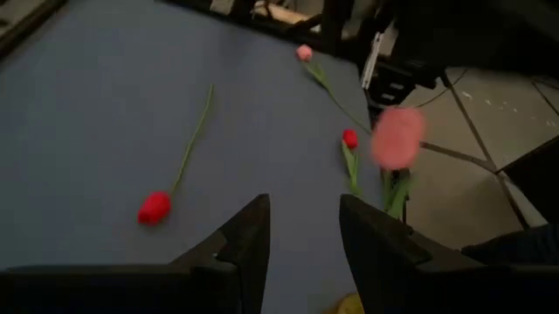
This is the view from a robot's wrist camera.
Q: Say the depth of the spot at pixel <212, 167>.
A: around 47.4 centimeters
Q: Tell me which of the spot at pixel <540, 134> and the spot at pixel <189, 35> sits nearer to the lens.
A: the spot at pixel <189, 35>
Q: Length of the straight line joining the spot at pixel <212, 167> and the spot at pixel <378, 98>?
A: around 65.7 centimeters
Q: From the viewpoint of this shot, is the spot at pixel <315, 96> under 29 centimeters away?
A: no
